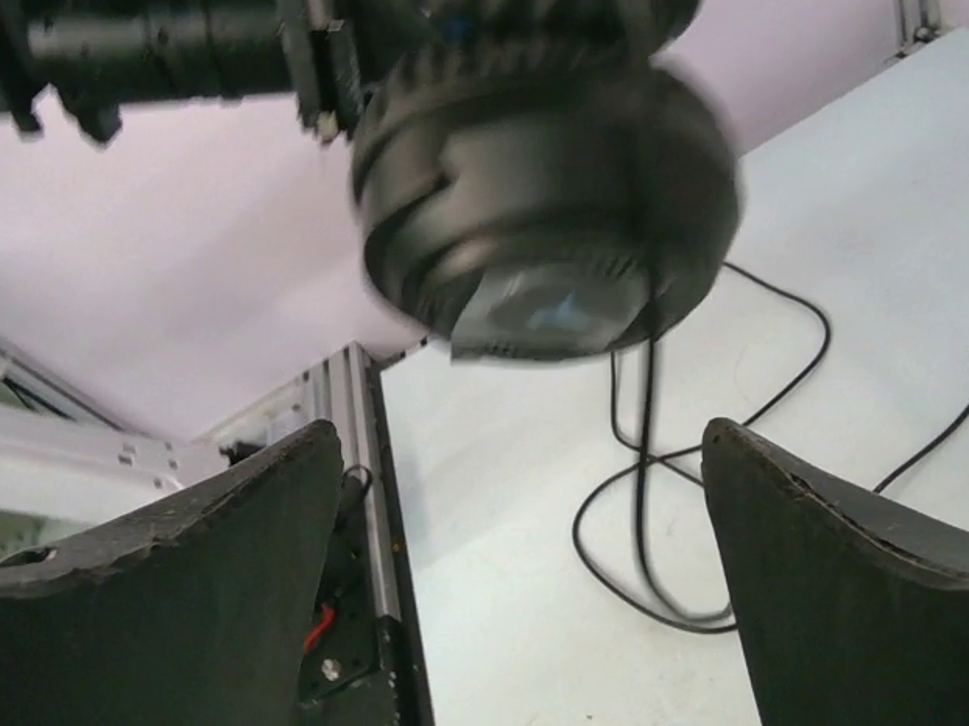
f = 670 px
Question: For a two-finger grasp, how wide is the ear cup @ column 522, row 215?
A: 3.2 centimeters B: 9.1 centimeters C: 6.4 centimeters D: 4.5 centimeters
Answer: B

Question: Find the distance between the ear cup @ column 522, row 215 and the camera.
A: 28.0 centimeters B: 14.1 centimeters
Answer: B

